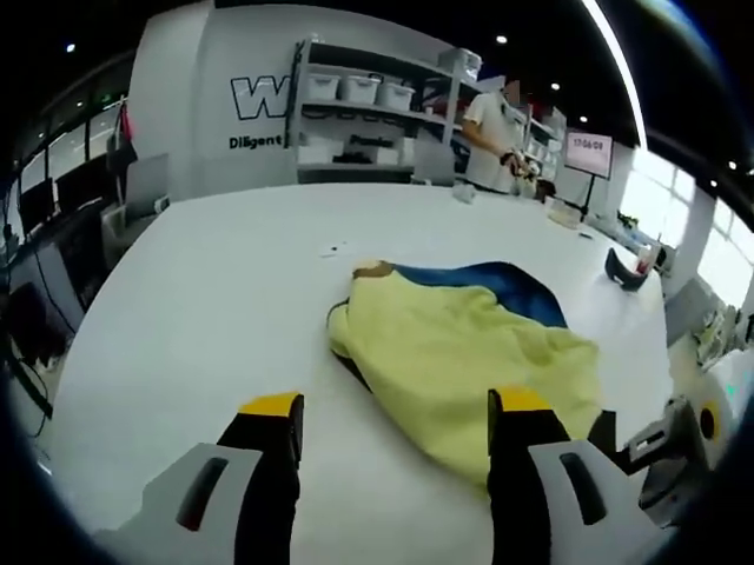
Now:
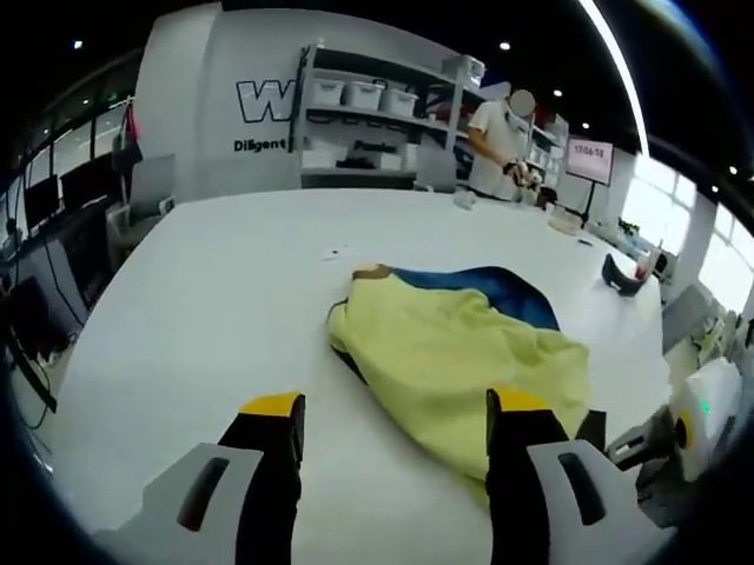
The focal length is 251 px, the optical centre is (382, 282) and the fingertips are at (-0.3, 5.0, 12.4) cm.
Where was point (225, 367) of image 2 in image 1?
[221, 374]
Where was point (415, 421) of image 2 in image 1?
[419, 425]
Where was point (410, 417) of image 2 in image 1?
[414, 421]
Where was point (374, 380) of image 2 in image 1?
[377, 387]
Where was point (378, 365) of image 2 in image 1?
[383, 371]
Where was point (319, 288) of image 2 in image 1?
[318, 287]
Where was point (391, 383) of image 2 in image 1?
[396, 388]
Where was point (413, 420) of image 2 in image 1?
[417, 424]
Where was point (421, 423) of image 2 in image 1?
[425, 426]
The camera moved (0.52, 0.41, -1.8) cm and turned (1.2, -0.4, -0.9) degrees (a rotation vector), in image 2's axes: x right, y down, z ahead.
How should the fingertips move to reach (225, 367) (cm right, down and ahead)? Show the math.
Same point in image 1: (221, 374)
Lens distortion: too large to triangulate
Estimated depth: about 20.7 cm
Right of the camera: about -15.9 cm
Down from the camera: about 8.7 cm
Offset = (right, down, depth) - fingertips = (-15.9, 8.7, 20.7) - (-0.3, 5.0, 12.4) = (-15.6, 3.7, 8.3) cm
Between the fingers? no
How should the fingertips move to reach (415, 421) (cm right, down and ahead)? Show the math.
Same point in image 1: (419, 425)
Lens distortion: too large to triangulate
Estimated depth: about 17.0 cm
Right of the camera: about 2.5 cm
Down from the camera: about 10.7 cm
Offset = (right, down, depth) - fingertips = (2.5, 10.7, 17.0) - (-0.3, 5.0, 12.4) = (2.8, 5.7, 4.6) cm
Between the fingers? no
